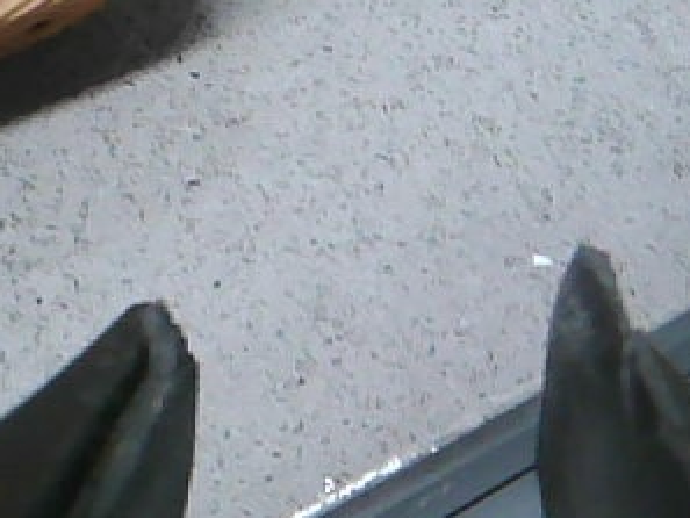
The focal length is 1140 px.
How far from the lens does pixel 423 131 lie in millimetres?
339

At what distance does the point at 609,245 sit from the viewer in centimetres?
32.4

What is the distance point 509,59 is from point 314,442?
135 millimetres

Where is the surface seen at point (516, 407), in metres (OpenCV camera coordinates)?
(0.046, 0.039, 0.306)

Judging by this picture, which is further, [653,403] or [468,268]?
[468,268]

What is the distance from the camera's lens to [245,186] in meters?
0.33

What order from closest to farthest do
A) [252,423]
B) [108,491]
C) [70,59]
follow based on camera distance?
1. [108,491]
2. [252,423]
3. [70,59]

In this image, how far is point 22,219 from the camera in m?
0.32

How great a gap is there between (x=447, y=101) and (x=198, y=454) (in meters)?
0.13

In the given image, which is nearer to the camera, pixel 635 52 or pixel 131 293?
pixel 131 293

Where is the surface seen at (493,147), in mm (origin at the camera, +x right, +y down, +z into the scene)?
(44, -33, 338)

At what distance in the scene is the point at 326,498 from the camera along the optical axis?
293mm

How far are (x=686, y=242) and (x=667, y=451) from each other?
9.57 inches

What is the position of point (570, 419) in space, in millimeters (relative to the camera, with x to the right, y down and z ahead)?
(23, 16, 119)

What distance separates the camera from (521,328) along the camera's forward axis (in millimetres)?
313

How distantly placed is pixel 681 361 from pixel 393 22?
0.14 metres

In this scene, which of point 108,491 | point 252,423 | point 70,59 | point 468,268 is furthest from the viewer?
point 70,59

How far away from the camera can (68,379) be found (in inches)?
3.91

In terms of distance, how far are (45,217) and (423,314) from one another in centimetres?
10.9

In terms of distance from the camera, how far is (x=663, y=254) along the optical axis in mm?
323

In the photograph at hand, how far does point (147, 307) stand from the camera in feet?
0.37

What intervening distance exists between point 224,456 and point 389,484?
0.04 meters

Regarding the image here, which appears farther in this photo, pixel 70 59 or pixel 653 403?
pixel 70 59
